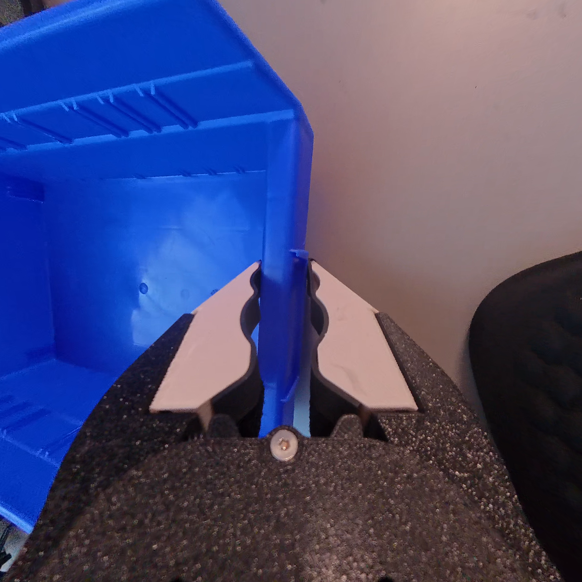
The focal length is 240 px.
Q1. Range to the spot at (159,266)?
A: 20.4 cm B: 33.6 cm
A1. A

Q2. What's the range from the camera to the spot at (376,102)?
A: 3.9 cm B: 14.1 cm C: 5.9 cm D: 9.1 cm
A2. B

Q3. If I drew a straight line from the spot at (376,102) to the spot at (159,266), how long would it be?
A: 30.8 cm B: 19.3 cm
A3. B

Q4. In this picture, how far from the camera is the spot at (425,325)?
A: 30.5 cm B: 14.6 cm C: 132.6 cm D: 63.6 cm
A4. B

